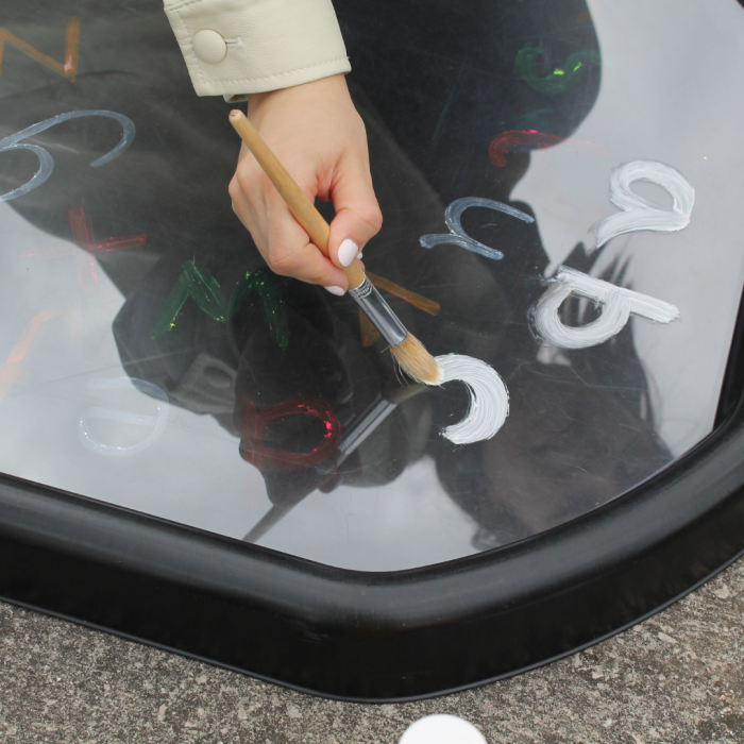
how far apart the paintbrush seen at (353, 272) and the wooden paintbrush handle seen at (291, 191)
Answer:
About 7.6 cm
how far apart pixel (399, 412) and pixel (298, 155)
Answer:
About 16.5 cm
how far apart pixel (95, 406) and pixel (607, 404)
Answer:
About 31.3 cm
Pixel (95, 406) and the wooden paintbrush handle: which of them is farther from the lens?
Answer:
Pixel (95, 406)
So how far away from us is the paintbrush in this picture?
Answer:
About 56.8 cm
